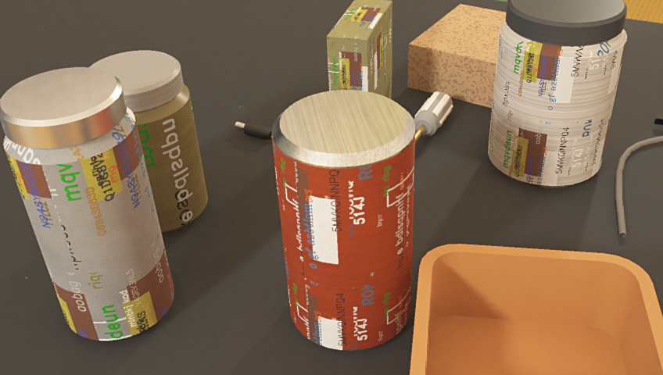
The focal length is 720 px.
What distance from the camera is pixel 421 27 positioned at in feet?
2.348

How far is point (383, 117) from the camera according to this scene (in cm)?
33.0

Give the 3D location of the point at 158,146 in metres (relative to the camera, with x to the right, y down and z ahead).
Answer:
(-0.101, -0.024, 0.423)

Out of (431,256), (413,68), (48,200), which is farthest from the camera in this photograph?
(413,68)

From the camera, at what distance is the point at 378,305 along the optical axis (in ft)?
1.172

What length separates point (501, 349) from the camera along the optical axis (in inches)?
14.55

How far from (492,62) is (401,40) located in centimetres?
15.5

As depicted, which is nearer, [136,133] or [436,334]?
[136,133]

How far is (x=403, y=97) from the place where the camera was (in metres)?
0.600

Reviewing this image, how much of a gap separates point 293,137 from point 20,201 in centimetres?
27.1

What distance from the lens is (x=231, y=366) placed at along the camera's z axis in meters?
0.373

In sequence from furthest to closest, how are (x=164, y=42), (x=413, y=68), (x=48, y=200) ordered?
(x=164, y=42) > (x=413, y=68) > (x=48, y=200)

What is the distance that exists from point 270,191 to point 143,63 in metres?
0.123

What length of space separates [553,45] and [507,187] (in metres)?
0.104

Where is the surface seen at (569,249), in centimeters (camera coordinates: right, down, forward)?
(14.3, 3.7, 43.5)

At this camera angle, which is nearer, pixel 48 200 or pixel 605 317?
pixel 48 200

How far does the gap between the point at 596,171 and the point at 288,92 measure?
0.260 metres

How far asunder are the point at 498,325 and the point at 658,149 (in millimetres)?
224

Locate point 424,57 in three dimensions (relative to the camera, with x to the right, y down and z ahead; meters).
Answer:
(0.076, -0.106, 0.588)

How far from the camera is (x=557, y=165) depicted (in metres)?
0.469

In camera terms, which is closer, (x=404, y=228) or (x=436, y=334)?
(x=404, y=228)

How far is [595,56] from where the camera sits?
0.426 m

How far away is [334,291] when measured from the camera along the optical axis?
1.143ft
